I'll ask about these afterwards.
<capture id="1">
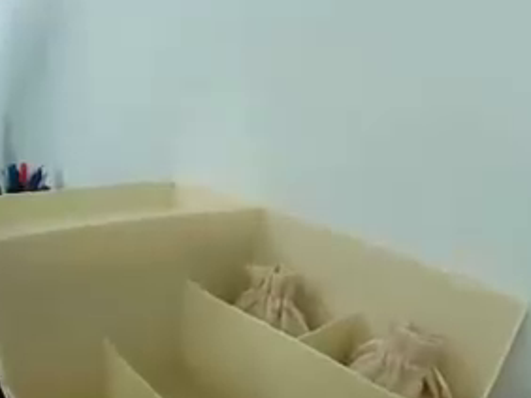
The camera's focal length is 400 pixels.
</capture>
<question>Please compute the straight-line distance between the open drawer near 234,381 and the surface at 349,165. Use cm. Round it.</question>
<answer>16 centimetres</answer>
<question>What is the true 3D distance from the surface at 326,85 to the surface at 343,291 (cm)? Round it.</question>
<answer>15 centimetres</answer>
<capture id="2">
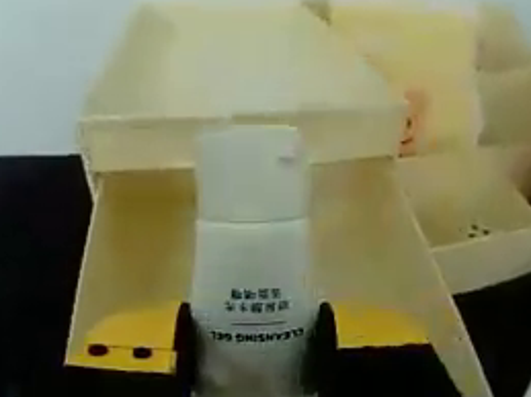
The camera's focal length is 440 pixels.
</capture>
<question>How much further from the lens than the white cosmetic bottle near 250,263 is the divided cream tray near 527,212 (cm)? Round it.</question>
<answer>18 centimetres</answer>
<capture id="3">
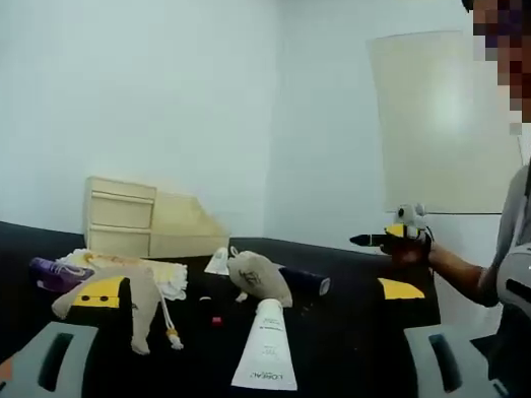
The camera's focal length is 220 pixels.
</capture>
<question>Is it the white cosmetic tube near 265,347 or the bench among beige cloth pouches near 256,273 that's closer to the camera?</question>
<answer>the white cosmetic tube</answer>
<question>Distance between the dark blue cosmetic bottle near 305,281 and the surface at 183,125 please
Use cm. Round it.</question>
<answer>59 centimetres</answer>
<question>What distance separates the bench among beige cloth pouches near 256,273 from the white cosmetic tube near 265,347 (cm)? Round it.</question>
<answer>10 centimetres</answer>
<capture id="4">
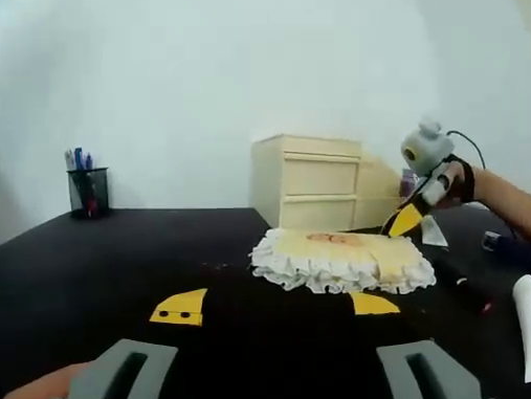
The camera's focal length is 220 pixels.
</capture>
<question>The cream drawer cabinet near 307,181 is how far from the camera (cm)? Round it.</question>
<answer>32 centimetres</answer>
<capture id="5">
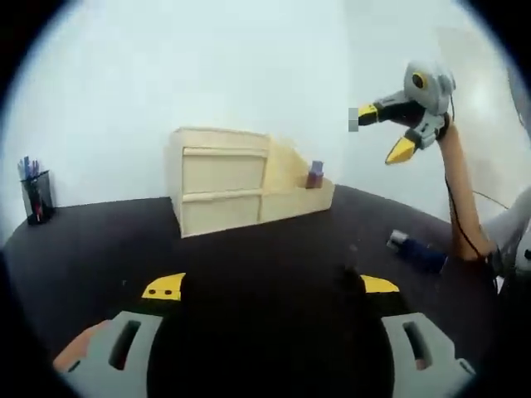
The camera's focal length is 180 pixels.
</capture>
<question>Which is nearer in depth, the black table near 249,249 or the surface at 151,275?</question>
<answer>the surface at 151,275</answer>
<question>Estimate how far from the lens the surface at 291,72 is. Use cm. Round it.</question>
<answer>46 centimetres</answer>
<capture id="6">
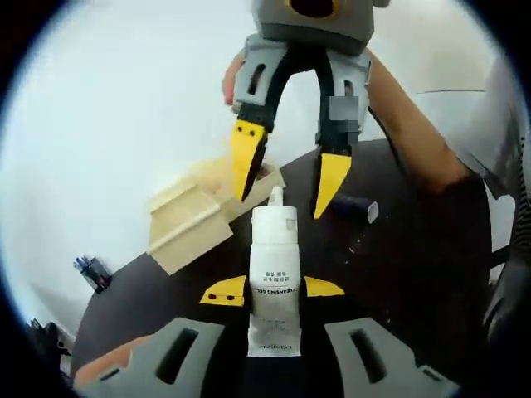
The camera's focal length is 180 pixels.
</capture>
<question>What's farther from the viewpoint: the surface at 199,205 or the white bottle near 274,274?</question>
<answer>the surface at 199,205</answer>
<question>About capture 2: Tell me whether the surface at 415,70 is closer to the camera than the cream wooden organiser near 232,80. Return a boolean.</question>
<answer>false</answer>
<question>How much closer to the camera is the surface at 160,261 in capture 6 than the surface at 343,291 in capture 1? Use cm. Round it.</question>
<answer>6 centimetres</answer>
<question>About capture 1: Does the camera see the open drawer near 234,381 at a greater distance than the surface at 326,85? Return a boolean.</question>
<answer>false</answer>
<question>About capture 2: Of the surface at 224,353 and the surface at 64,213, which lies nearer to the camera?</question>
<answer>the surface at 224,353</answer>
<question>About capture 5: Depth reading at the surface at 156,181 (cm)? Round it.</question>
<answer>35 centimetres</answer>
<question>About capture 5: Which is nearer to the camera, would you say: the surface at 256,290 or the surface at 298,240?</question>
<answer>the surface at 256,290</answer>
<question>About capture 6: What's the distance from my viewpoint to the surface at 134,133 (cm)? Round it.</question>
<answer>43 centimetres</answer>
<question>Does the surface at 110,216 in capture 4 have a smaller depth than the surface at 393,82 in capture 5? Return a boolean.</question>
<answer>true</answer>
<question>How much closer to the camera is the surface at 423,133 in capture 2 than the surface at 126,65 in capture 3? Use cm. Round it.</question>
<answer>15 centimetres</answer>
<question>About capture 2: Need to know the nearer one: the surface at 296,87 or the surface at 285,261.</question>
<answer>the surface at 285,261</answer>
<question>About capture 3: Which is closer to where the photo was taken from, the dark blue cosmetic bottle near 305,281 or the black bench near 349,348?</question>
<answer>the black bench</answer>
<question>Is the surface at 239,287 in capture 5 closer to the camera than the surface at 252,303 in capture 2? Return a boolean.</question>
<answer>false</answer>
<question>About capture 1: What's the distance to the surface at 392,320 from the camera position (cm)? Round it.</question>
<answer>24 centimetres</answer>
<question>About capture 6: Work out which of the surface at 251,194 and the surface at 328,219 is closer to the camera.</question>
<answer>the surface at 328,219</answer>
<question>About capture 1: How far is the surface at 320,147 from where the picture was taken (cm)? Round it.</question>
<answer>28 centimetres</answer>
